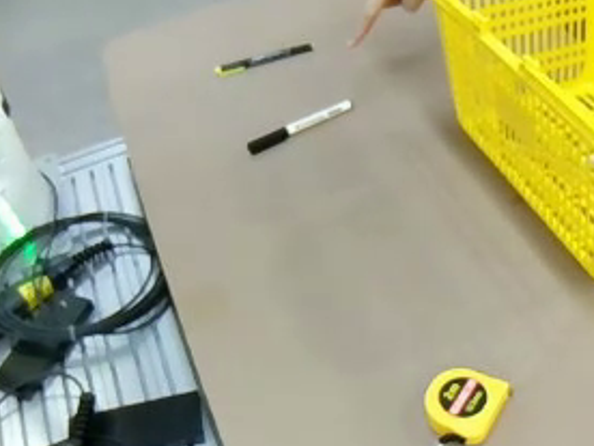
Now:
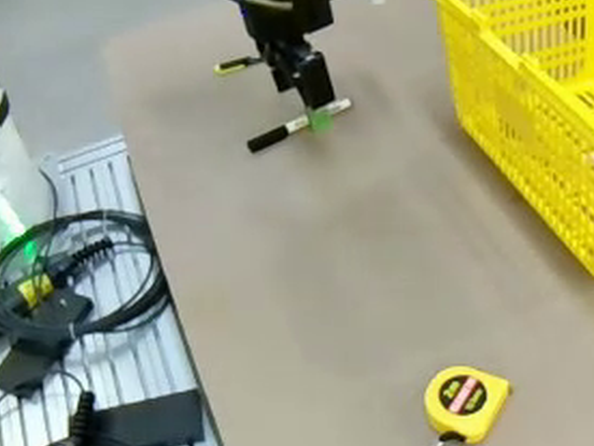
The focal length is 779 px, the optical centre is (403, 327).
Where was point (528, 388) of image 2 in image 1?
[528, 390]
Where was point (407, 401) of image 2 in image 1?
[407, 404]
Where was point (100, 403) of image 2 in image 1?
[100, 405]
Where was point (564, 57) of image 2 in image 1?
[565, 59]
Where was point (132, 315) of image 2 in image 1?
[132, 317]
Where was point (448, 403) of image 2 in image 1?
[448, 406]
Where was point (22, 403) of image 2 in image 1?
[23, 405]
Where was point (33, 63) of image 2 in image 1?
[34, 66]
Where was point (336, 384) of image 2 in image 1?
[336, 386]
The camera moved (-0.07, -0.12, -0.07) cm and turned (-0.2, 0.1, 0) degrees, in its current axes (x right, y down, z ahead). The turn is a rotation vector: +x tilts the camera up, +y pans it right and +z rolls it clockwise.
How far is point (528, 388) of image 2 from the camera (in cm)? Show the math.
In image 1: (528, 390)
Lens distortion: small
Corrected for the turn = (528, 390) rotated by (0.2, -0.1, 0) degrees = (527, 387)
Parallax in x = 527 - 528 = -1 px, too small to triangulate
Depth by eye ≈ 64.0 cm
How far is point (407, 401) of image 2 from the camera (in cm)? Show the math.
In image 1: (407, 404)
Lens distortion: small
Corrected for the turn = (407, 404) rotated by (0.2, -0.1, 0) degrees = (406, 401)
Parallax in x = 406 - 407 = -1 px, too small to triangulate
Depth by eye ≈ 63.8 cm
